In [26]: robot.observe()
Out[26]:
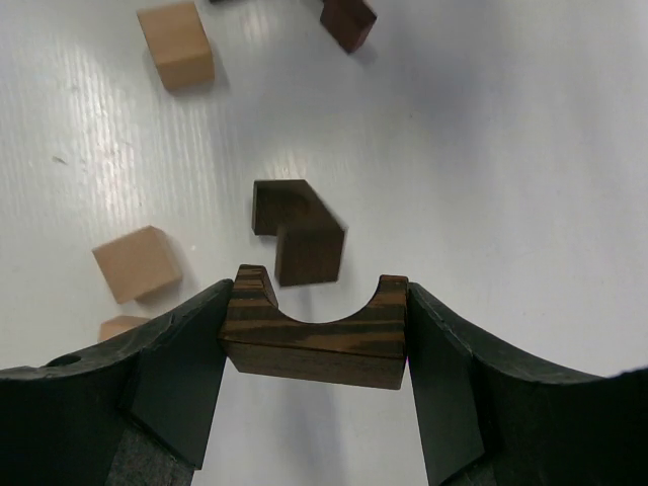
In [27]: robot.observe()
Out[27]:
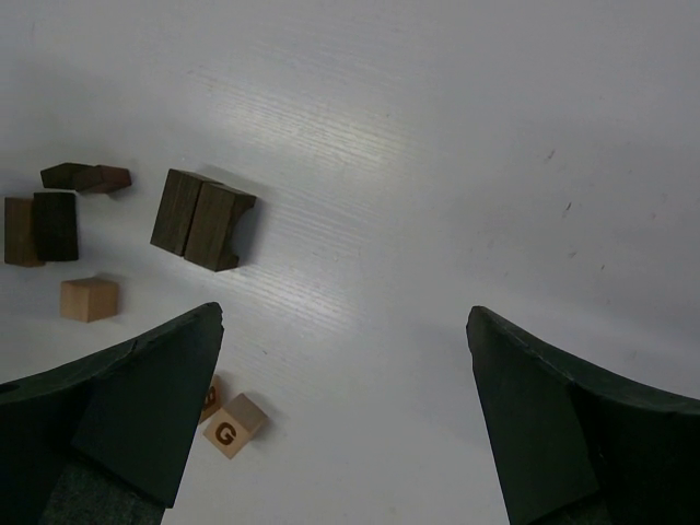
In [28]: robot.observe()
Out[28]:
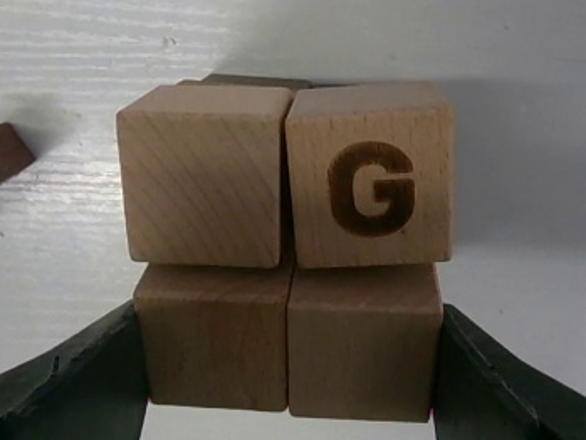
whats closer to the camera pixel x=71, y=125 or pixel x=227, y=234 pixel x=227, y=234
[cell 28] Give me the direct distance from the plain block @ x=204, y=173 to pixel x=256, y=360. 40 mm
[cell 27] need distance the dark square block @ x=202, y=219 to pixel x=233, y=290 64 mm
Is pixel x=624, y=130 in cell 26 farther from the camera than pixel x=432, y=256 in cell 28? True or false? true
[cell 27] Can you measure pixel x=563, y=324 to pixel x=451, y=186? 117 mm
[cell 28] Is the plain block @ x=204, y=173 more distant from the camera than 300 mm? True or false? false
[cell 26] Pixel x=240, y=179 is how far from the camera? 235 mm
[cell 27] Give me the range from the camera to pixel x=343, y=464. 331 mm
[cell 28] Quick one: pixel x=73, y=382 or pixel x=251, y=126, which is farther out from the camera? pixel x=251, y=126
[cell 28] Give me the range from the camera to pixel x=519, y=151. 190 mm
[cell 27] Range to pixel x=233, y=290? 341 mm
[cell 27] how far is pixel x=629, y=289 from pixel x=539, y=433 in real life 225 mm
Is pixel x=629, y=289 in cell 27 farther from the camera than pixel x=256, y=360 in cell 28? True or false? true
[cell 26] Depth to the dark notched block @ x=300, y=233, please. 172 mm
